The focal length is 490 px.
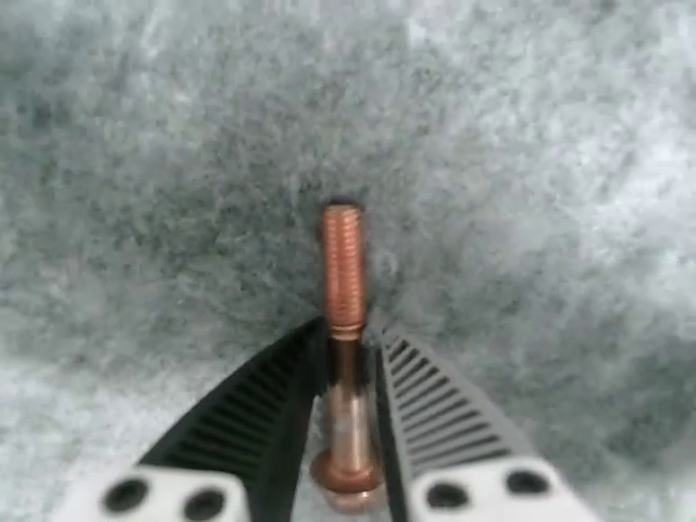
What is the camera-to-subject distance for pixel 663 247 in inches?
4.35

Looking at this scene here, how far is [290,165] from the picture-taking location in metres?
0.101

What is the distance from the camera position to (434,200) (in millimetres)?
103

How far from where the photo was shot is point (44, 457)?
12.1 cm

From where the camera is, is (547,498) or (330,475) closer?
(547,498)

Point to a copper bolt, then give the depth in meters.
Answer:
(343,261), 0.106 meters

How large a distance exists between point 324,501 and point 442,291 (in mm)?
65

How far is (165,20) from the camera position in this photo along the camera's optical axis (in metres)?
0.093

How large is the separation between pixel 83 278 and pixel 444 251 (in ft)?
0.260

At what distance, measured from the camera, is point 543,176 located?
4.01 inches

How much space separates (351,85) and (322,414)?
0.261ft

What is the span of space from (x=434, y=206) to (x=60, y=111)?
78mm

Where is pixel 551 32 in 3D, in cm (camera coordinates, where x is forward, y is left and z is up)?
(9.4, -3.9, 4.4)

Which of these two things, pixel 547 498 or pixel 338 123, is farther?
pixel 338 123

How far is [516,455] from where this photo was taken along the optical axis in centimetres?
8.0

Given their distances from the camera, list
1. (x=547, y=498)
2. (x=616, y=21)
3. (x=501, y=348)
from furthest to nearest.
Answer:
(x=501, y=348) > (x=616, y=21) > (x=547, y=498)

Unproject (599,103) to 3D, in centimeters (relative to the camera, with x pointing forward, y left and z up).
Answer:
(9.8, -5.0, 3.1)

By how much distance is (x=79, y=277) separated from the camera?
0.353ft
